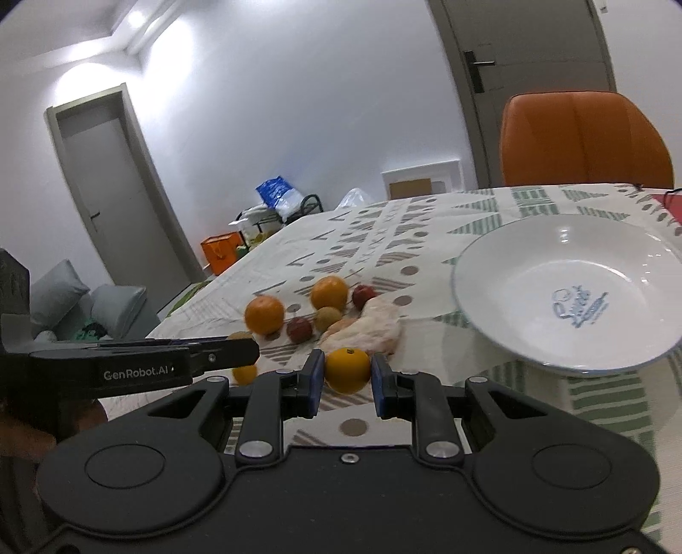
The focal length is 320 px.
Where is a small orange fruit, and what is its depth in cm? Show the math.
Position in the image: (348, 368)
Endpoints: (347, 348), (347, 394)
Size in the image = 394 - 348 = 46 px
True size ≈ 1.9 cm
Distance = focal length × true size / size in the image = 320 × 1.9 / 46 = 13.2 cm
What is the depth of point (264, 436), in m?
0.061
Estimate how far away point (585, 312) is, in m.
0.197
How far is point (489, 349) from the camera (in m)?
0.210
